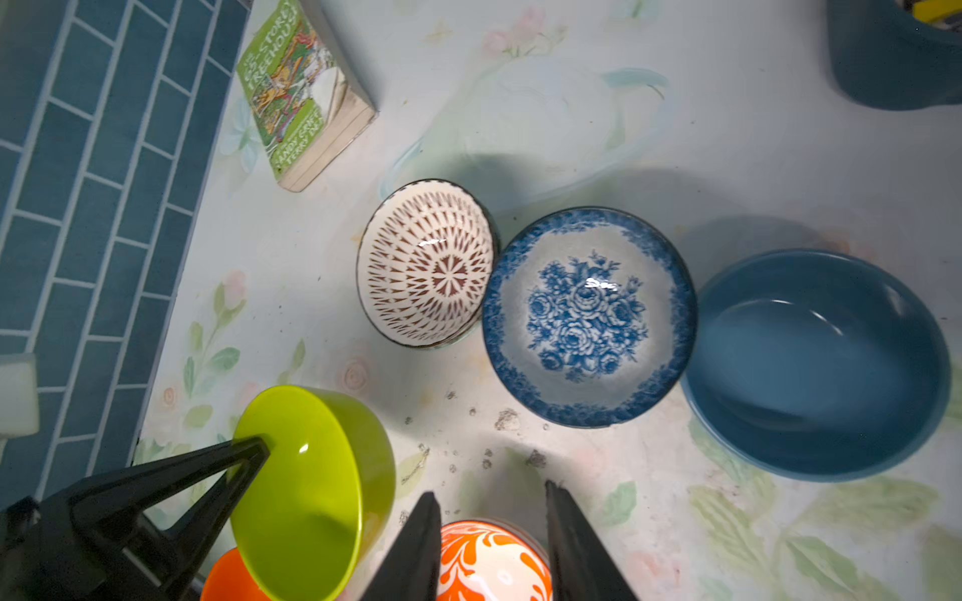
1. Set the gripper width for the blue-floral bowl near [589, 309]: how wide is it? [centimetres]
Approx. 11.7cm
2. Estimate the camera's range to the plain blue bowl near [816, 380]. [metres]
Approx. 0.205m
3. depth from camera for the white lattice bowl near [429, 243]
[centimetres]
Approx. 28.6cm
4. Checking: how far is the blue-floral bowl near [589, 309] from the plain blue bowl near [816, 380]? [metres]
Approx. 0.139m
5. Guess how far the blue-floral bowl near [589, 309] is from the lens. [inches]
Approx. 9.1in
